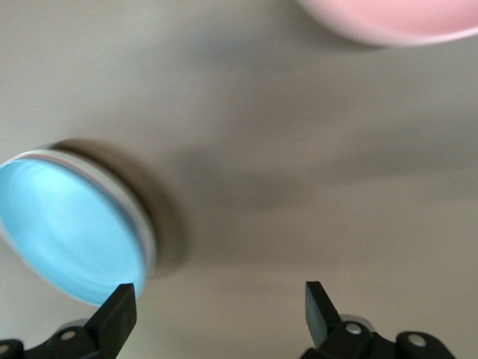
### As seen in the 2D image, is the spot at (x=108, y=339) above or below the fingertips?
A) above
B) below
B)

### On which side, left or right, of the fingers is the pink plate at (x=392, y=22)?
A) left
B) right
B)

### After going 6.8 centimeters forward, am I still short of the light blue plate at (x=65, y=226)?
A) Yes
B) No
A)

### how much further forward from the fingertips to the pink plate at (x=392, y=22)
0.6 centimeters

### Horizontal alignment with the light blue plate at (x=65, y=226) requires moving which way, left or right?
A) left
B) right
A)

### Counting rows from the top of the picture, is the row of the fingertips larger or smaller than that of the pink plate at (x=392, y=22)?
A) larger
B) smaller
A)

